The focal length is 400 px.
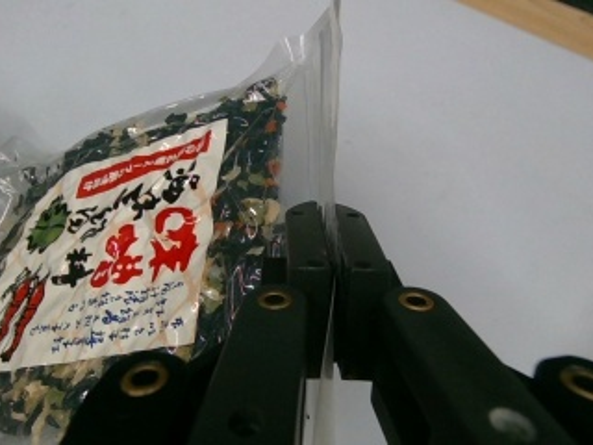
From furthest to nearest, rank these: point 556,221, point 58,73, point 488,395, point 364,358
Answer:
1. point 58,73
2. point 556,221
3. point 364,358
4. point 488,395

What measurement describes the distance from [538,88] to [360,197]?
0.507ft

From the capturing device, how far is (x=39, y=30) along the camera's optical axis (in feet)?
1.102

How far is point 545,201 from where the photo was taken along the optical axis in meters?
0.239

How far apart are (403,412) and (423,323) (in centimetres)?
1.5

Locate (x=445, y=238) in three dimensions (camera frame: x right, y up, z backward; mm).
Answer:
(84, -9, -230)

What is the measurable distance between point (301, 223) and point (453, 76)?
241 mm

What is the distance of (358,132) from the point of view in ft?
0.881

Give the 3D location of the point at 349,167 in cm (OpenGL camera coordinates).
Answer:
(3.3, 3.5, -25.5)

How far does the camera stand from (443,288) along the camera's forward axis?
21.6 cm

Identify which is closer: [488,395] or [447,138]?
[488,395]

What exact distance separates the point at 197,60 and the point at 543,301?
0.929ft

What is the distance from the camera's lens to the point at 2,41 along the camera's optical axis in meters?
0.331

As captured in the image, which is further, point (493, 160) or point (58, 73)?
point (58, 73)

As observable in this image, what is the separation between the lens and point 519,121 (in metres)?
0.268

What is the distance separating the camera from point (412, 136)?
0.265m

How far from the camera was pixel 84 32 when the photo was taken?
33.3 cm
